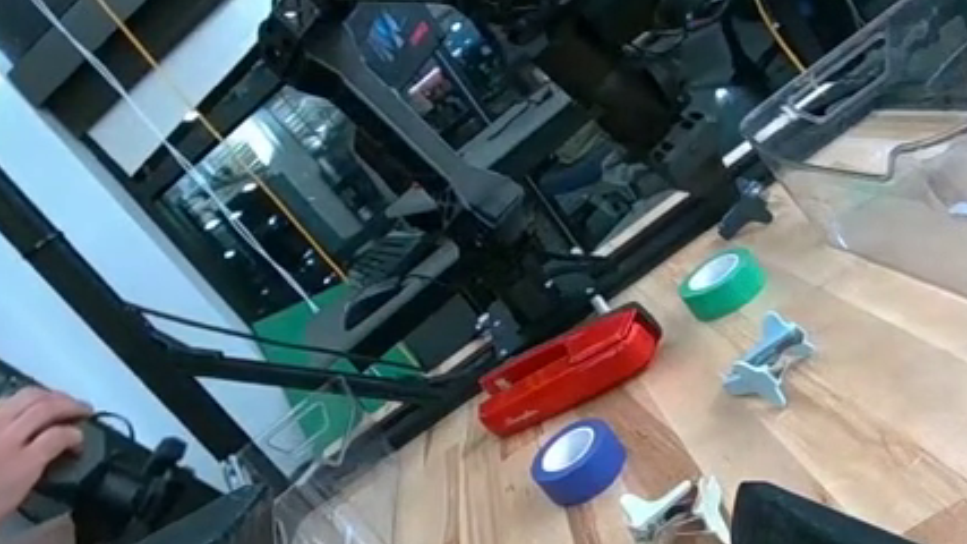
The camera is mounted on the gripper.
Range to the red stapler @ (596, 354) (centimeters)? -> About 58.1 centimeters.
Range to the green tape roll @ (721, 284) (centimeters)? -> About 55.1 centimeters.
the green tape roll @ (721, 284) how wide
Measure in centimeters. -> About 5.7 centimeters.
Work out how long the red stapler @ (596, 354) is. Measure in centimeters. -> About 16.7 centimeters.
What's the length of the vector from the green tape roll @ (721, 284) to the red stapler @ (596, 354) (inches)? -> About 4.2 inches.
